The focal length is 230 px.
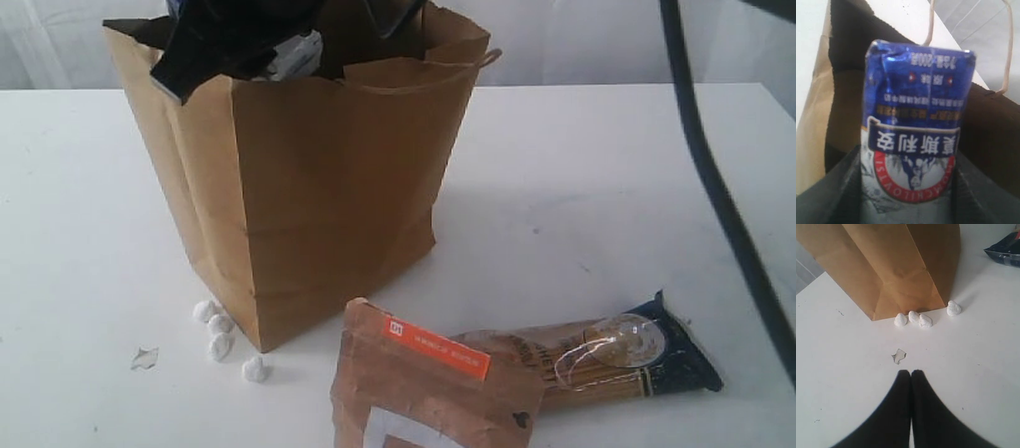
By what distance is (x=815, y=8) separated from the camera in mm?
420

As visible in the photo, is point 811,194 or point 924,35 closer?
point 811,194

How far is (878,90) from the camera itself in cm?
7.8

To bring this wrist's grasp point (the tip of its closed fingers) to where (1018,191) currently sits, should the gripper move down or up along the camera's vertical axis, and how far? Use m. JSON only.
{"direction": "down", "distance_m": 0.055}

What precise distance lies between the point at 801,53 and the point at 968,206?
15.50 inches

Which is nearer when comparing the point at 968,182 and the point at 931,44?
the point at 968,182

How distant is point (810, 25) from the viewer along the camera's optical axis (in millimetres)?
407

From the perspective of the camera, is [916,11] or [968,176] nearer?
[968,176]

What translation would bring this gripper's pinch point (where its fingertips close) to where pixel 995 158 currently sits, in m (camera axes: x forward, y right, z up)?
(0.166, 0.108, -0.029)

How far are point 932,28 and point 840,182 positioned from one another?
517mm

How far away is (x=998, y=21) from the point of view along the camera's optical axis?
554 millimetres

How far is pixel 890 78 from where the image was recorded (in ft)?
0.25

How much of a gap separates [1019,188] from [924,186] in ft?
0.68

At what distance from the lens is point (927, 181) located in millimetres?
84

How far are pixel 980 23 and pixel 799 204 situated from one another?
0.62 m

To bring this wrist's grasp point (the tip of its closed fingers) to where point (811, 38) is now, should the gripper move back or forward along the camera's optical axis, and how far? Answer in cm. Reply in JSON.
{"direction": "forward", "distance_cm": 27.9}

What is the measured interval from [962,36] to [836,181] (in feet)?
2.11

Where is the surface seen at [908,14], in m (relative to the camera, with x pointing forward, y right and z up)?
(0.521, 0.002, 0.225)

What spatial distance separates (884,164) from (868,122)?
1.6cm

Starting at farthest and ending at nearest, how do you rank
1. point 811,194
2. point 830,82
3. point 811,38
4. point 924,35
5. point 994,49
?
point 994,49, point 924,35, point 811,38, point 830,82, point 811,194

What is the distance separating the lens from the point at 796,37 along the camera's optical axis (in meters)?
0.39

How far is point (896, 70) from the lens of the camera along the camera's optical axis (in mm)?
74

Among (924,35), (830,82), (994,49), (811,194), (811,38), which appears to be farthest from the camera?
(994,49)

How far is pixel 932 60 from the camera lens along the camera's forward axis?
74 millimetres

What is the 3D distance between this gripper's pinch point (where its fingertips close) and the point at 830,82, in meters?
0.06

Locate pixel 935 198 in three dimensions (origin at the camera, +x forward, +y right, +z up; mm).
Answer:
(76, 9, -27)

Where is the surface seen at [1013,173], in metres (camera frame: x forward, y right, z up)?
(0.257, 0.113, -0.066)
